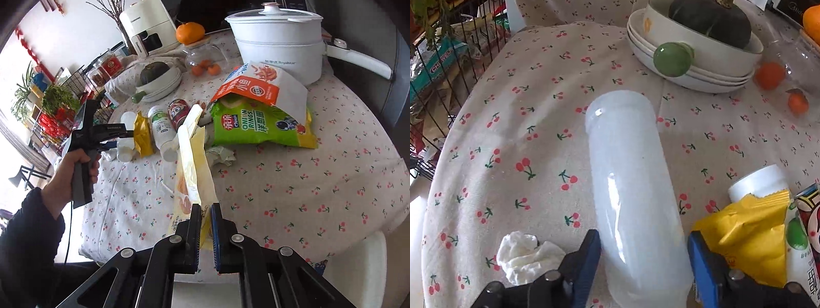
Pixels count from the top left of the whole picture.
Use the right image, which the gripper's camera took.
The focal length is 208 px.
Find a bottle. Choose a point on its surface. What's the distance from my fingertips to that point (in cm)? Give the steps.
Where the fingertips would meet: at (643, 238), depth ≈ 13.1 cm
Bottle: at (635, 207), depth ≈ 10.3 cm
Ahead = object depth - fingertip depth = 10.3 - 13.1 = -2.8 cm
Right of the fingertips ≈ -0.4 cm
Down from the fingertips ≈ -2.3 cm
Total distance = √(ahead² + right² + down²) = √((-2.8)² + (-0.4)² + (-2.3)²) = 3.6 cm
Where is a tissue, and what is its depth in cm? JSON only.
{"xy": [525, 257], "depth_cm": 9.3}
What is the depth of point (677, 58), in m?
0.14
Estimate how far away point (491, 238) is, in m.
0.11
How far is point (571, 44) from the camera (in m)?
0.21
